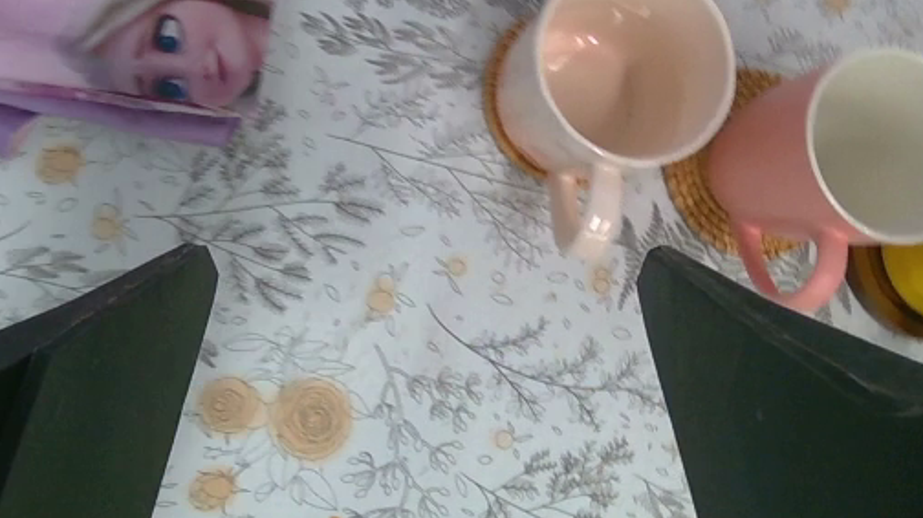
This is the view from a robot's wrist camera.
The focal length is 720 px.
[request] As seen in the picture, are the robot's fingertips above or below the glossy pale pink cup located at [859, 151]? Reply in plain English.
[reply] The robot's fingertips appear below the glossy pale pink cup located at [859, 151] in the picture.
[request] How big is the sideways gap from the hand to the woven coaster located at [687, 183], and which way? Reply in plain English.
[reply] Just about 0.14 m right.
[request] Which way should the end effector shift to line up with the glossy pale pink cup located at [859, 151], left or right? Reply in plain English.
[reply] Right, I think.
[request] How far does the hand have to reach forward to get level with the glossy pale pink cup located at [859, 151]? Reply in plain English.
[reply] Still 0.14 m.
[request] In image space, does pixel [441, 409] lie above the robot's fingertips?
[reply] No.
